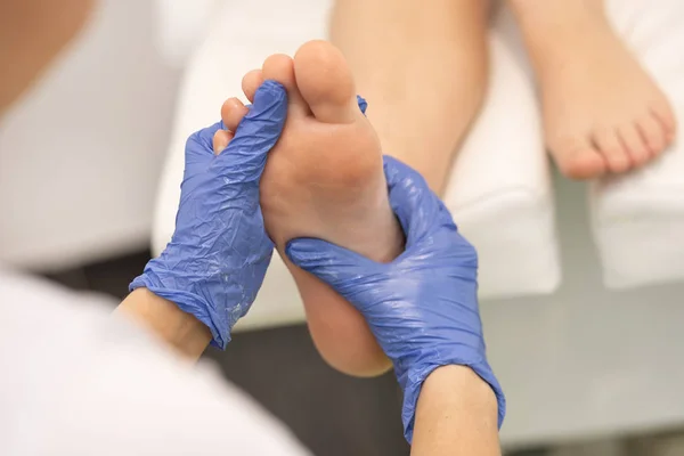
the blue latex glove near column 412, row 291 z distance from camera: 0.692 meters
